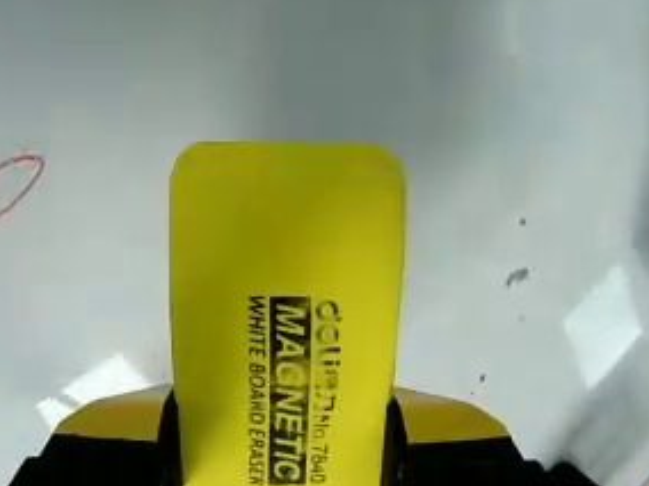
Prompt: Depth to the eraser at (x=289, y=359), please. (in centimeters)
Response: Somewhere near 9.0 centimeters.

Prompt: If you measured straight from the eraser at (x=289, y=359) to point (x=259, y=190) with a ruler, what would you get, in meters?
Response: They're about 0.032 meters apart.

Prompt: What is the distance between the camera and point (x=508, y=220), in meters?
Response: Depth: 0.231 meters.

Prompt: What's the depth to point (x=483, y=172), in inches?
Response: Depth: 8.9 inches.

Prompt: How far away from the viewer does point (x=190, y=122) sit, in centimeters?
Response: It's about 19.7 centimeters away.

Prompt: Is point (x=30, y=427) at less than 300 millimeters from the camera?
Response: Yes

